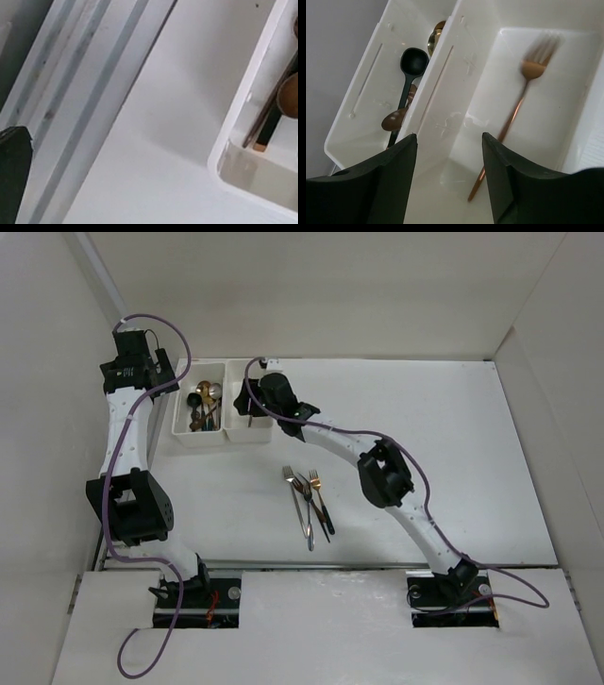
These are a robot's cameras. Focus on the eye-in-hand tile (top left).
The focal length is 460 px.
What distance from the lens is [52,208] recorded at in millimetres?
416

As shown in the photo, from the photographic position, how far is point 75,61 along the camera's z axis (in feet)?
1.34

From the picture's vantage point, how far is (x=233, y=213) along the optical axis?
0.37m

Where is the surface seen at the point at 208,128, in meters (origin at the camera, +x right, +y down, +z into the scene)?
(0.049, 0.013, 0.371)

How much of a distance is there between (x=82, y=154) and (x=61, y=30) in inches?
4.53

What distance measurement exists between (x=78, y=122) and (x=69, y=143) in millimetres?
21

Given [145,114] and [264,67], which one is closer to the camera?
[264,67]

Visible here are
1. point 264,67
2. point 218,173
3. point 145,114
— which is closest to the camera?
point 218,173

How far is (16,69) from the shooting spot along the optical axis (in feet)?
1.48

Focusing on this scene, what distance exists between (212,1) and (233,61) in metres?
0.05

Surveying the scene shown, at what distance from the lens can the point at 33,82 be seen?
429 millimetres

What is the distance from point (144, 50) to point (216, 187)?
12.9 centimetres

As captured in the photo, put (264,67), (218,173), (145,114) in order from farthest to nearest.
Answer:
(145,114) → (264,67) → (218,173)

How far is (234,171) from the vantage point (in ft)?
1.01

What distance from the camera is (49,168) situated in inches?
16.47

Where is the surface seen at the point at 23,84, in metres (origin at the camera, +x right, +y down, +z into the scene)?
(-0.118, -0.027, 0.436)

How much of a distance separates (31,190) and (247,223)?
195 mm

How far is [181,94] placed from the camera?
14.70 inches

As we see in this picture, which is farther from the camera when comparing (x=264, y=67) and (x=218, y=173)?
(x=264, y=67)

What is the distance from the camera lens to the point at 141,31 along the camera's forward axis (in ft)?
1.27

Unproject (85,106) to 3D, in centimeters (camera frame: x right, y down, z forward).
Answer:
(-5.6, -0.6, 40.7)

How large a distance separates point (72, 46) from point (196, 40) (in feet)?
0.38

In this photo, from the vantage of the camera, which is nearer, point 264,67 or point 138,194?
point 264,67
